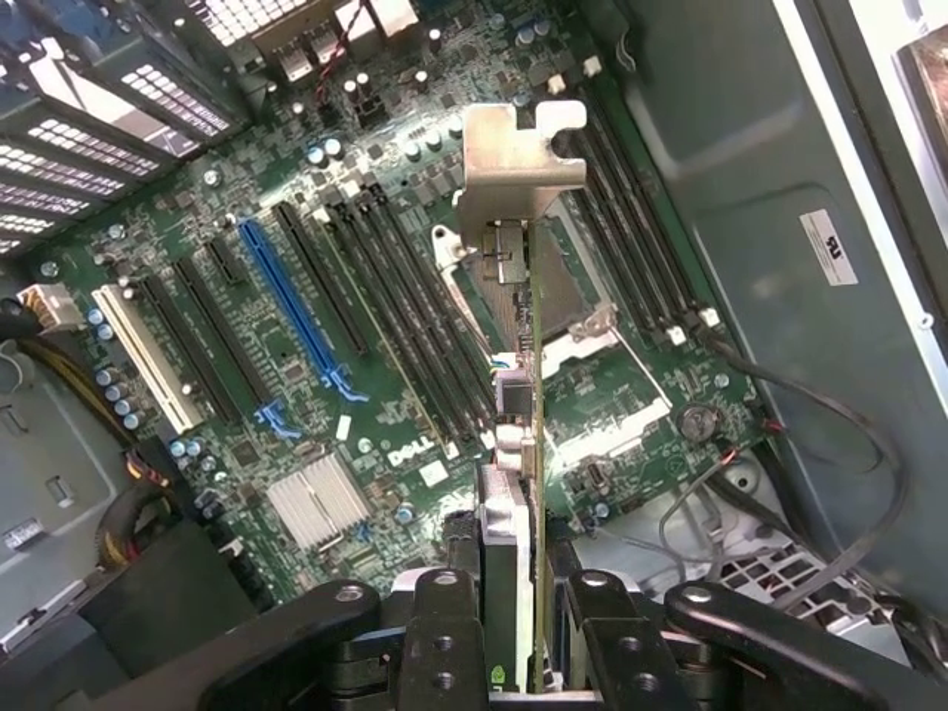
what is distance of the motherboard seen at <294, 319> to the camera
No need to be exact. ~31 cm.
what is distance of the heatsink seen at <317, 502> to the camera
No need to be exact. ~32 cm.
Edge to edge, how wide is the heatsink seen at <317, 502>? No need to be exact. ~5 cm.
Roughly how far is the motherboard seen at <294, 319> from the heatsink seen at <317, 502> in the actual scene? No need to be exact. ~10 cm.
